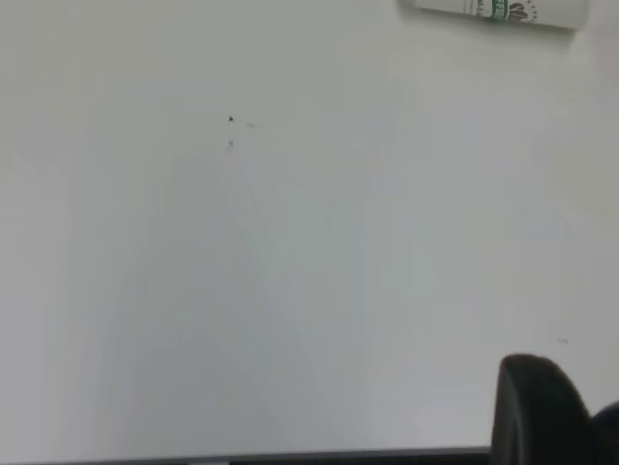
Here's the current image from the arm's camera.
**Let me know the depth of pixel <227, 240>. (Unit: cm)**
approx. 50.2 cm

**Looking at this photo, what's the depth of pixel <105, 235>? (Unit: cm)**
approx. 50.4 cm

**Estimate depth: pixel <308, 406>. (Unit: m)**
approx. 0.455 m

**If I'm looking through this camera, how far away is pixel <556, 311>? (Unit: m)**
approx. 0.483 m

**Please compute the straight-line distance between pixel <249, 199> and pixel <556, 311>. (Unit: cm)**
approx. 20.2 cm

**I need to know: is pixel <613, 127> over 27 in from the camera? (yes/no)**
no

